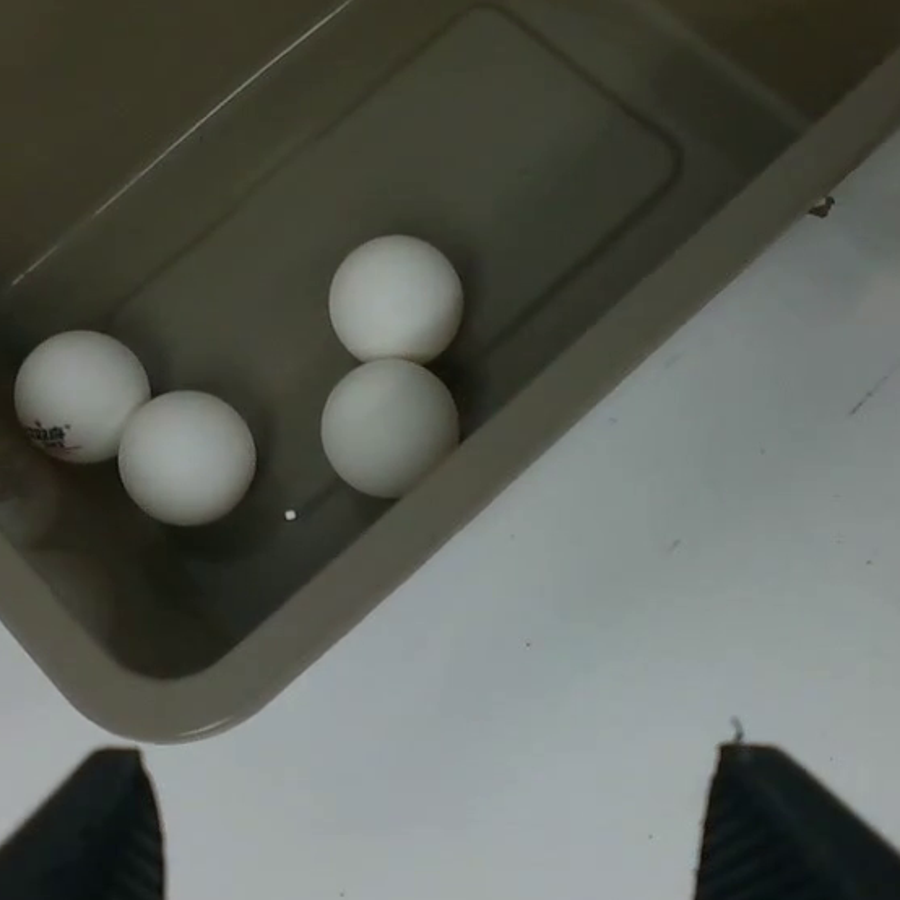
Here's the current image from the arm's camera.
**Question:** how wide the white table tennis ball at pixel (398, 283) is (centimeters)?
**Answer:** Around 3.9 cm.

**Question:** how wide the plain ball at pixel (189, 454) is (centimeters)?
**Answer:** Around 3.9 cm.

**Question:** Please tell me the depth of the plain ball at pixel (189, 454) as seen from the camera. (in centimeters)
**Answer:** Around 41.4 cm.

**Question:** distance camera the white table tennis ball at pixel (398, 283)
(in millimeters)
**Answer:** Around 424 mm.

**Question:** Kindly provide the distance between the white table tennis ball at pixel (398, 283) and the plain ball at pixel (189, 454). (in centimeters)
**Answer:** Around 7.8 cm.

